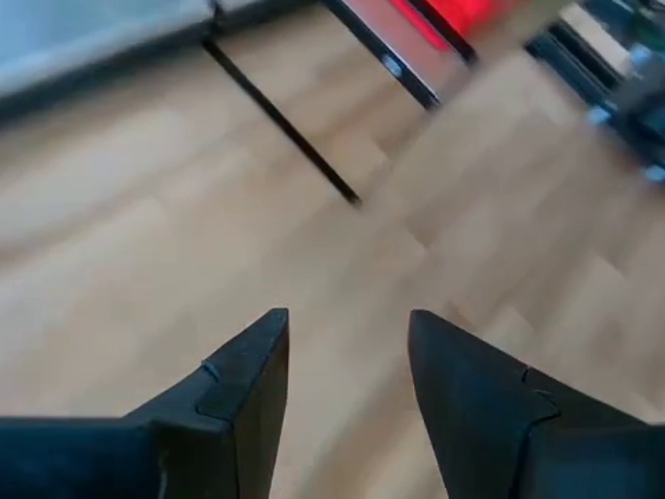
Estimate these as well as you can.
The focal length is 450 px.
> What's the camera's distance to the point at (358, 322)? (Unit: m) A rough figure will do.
0.35
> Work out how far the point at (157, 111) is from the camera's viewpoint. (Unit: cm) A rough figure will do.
36
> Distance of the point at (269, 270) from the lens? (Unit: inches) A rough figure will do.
14
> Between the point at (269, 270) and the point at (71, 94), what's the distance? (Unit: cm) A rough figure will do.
21
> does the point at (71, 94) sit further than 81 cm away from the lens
nope
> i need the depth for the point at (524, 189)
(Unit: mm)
488
